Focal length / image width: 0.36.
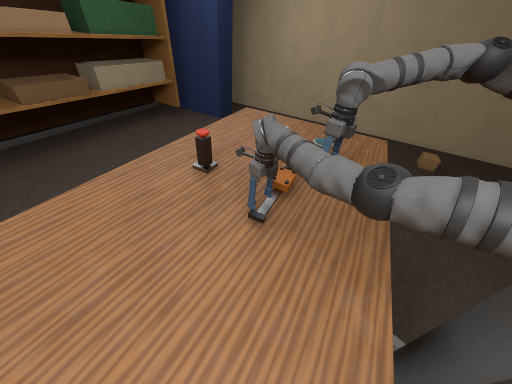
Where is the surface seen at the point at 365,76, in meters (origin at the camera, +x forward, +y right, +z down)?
(0.479, 0.259, -0.274)

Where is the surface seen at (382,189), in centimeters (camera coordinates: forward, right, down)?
(30.5, 19.1, -0.4)

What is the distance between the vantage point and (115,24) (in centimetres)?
246.4

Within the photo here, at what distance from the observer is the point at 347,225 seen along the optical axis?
724mm

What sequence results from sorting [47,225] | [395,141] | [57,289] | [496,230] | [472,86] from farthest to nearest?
[395,141], [472,86], [47,225], [57,289], [496,230]

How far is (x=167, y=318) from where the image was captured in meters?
0.453

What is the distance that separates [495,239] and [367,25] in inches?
153.99

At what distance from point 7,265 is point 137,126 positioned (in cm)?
314.2

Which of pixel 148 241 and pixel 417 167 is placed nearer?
pixel 148 241

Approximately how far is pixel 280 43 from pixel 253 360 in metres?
4.346

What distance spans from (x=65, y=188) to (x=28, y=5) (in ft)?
6.717

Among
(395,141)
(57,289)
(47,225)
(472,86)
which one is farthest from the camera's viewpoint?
(395,141)

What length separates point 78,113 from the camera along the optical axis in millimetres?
2848

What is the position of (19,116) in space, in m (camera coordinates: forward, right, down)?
(2.359, -2.760, -0.881)

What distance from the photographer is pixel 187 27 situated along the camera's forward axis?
3.107 meters

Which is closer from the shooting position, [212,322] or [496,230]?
[496,230]

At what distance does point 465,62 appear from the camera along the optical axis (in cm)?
49.3

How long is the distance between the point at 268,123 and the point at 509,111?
4.192 meters

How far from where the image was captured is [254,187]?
641 millimetres

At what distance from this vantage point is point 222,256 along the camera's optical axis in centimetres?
58.6

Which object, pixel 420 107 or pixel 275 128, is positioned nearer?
pixel 275 128

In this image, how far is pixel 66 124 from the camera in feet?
9.266

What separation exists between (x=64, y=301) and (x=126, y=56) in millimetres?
3900
